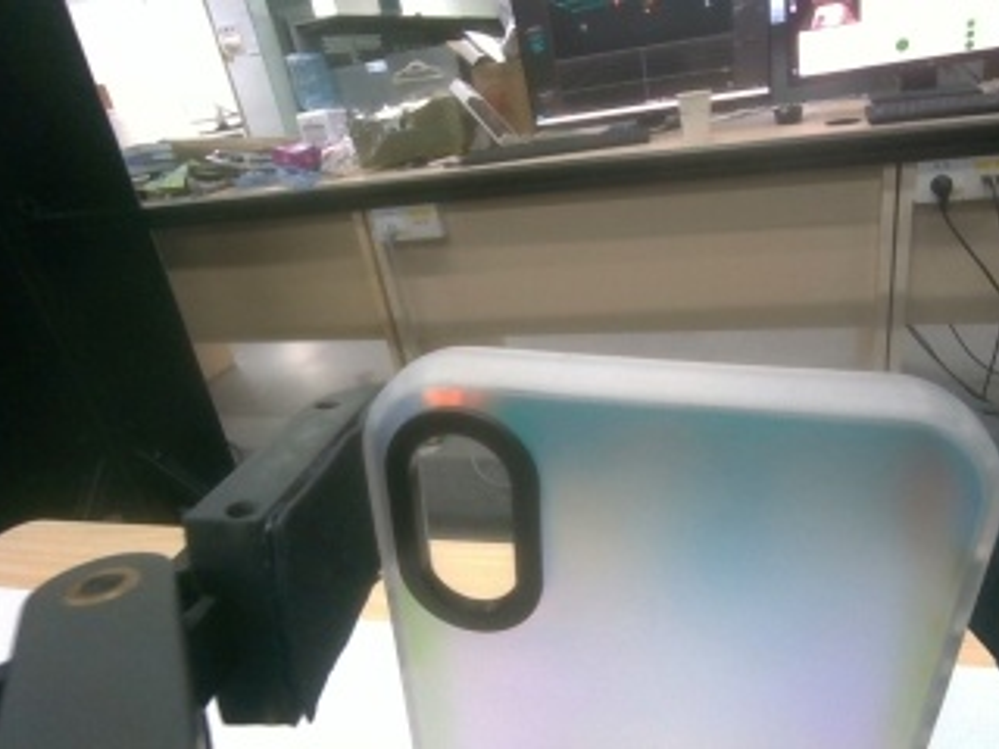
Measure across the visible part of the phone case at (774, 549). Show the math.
Real size: about 6.6 cm
Edge pixels: (382, 549), (988, 549)
Apparent size = 988 - 382 = 606 px
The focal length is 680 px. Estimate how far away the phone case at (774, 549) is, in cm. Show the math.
Depth = focal length * real size / apparent size = 680 * 6.6 / 606 = 7.4 cm
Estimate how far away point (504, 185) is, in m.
1.218
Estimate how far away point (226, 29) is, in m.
2.856
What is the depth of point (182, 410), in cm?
137.5
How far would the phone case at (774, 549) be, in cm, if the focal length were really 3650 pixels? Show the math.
Depth = focal length * real size / apparent size = 3650 * 6.6 / 606 = 39.8 cm
